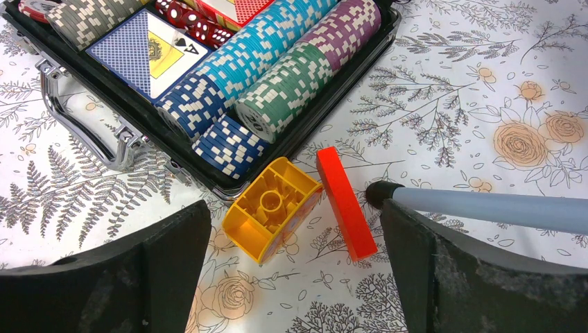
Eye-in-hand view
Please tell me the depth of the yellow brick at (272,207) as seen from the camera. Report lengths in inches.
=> 7.3 inches
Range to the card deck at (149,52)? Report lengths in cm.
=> 24.6 centimeters
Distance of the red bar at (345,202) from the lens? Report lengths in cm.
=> 19.1 centimeters
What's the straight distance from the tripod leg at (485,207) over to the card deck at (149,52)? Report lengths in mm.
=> 261 millimeters
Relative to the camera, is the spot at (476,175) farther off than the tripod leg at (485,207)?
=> Yes
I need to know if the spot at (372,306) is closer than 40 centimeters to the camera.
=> Yes
